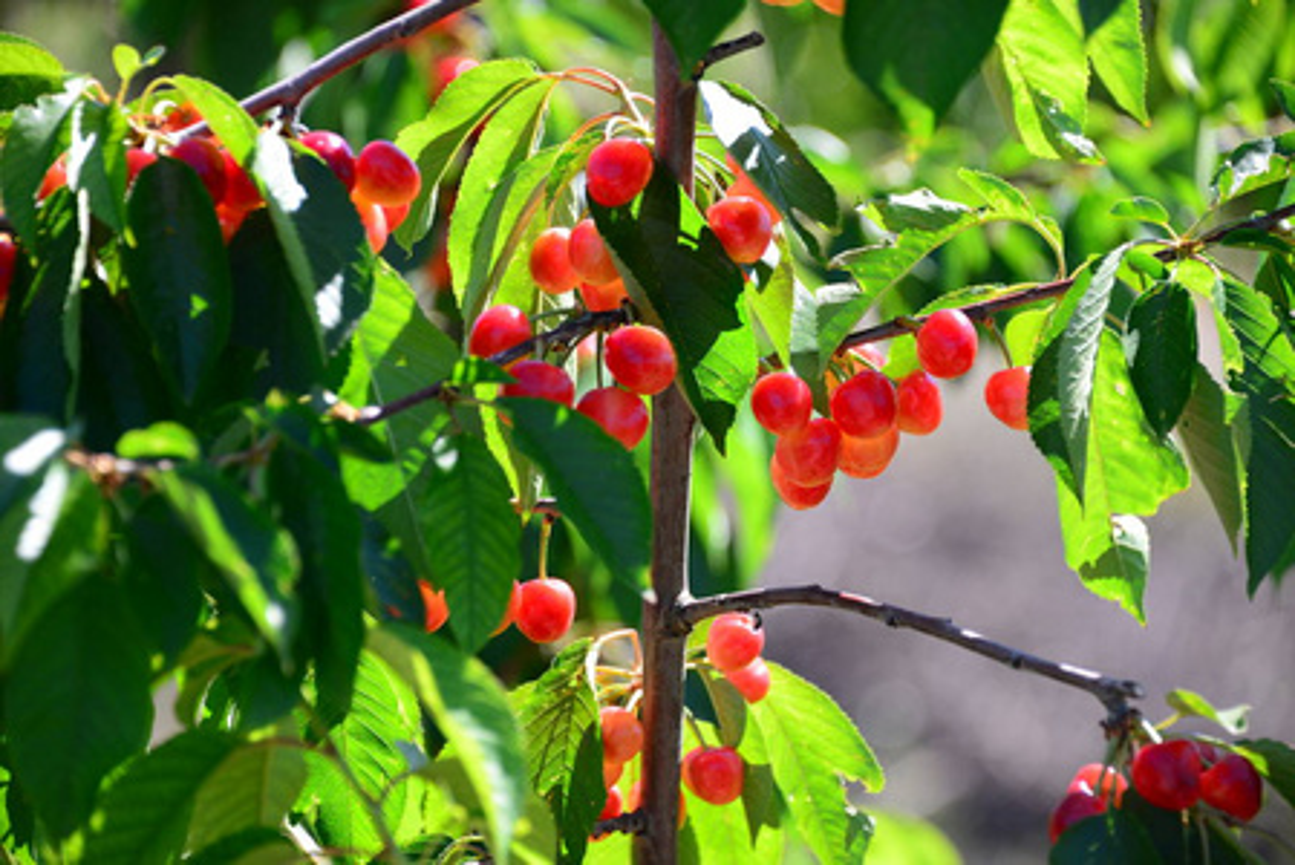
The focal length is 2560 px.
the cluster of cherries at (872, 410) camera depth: 818 mm
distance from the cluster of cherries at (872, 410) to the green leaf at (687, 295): 96 mm
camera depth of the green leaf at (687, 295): 751 mm
